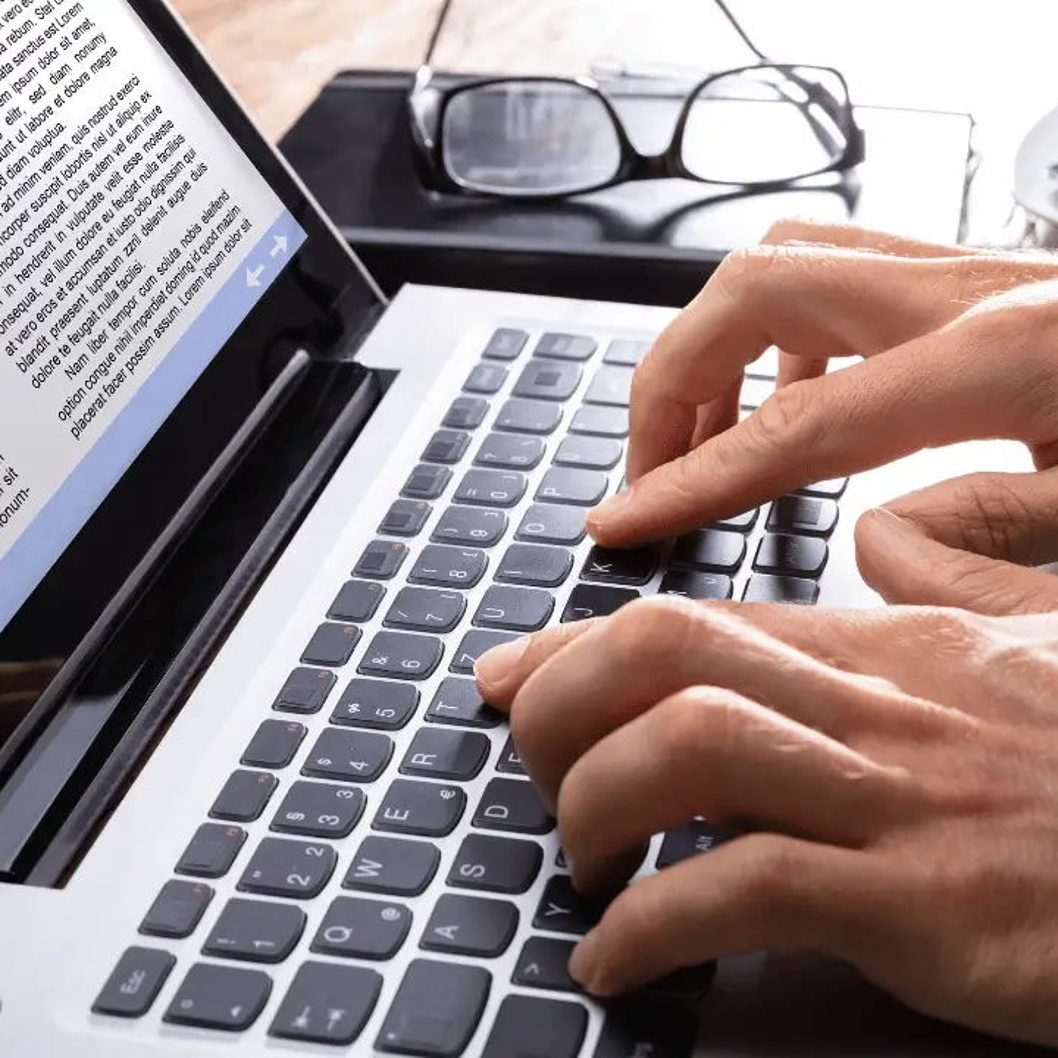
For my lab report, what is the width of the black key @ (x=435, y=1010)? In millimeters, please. roughly 26 mm
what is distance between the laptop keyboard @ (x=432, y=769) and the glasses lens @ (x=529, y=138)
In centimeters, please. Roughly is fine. roughly 28 cm
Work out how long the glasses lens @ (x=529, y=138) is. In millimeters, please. roughly 56 mm
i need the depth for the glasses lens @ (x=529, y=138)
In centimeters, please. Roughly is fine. roughly 73 cm
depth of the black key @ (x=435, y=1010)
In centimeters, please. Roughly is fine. roughly 46 cm
